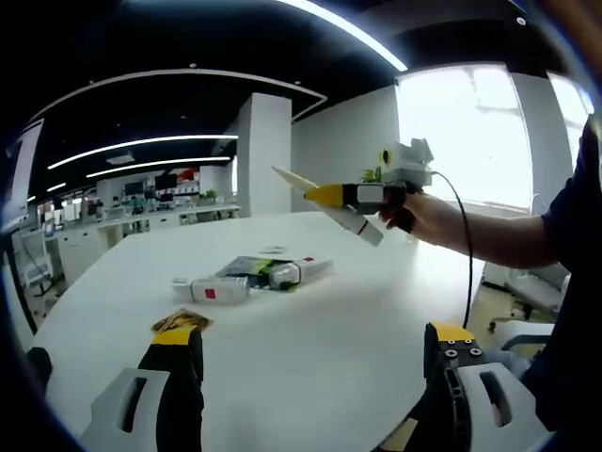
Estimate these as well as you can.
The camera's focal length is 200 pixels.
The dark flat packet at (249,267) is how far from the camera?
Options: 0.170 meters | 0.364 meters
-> 0.364 meters
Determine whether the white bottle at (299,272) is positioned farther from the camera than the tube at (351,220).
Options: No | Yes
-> Yes
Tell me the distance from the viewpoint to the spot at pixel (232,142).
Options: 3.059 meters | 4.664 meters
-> 4.664 meters
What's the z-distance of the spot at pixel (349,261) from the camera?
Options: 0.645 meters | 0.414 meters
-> 0.414 meters
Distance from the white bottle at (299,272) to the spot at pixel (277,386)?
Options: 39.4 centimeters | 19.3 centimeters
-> 19.3 centimeters
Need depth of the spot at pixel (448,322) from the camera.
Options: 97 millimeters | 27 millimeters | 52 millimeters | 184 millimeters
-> 184 millimeters
